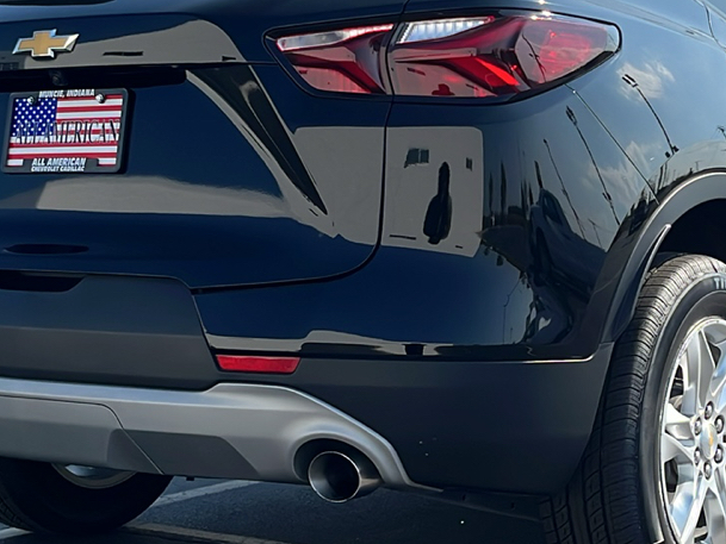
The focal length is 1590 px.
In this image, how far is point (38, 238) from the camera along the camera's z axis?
11.2 ft

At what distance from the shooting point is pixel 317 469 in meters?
3.22

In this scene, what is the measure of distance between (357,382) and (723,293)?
3.25ft

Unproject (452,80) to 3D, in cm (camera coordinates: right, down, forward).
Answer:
(18, -38, 312)

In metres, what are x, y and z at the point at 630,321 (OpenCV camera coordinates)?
(0.56, 0.11, 3.32)

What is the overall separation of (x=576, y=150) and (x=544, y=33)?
0.24m

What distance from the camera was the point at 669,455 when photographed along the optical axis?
11.6 ft

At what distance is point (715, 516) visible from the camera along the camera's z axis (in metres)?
3.69

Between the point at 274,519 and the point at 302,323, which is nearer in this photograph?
the point at 302,323

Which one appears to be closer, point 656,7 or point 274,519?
point 656,7

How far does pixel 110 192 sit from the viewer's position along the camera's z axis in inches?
132

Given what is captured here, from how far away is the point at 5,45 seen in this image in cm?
355

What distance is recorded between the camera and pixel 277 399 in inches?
124

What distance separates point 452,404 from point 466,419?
0.15 ft

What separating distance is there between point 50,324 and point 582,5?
1.29m

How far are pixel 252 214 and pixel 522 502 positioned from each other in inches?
32.6

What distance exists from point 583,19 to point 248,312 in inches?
36.3

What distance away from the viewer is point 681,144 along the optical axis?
347cm

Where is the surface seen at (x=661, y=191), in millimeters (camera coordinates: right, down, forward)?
(639, -174, 3383)

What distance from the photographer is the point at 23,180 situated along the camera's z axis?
11.4ft

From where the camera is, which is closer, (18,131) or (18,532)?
(18,131)
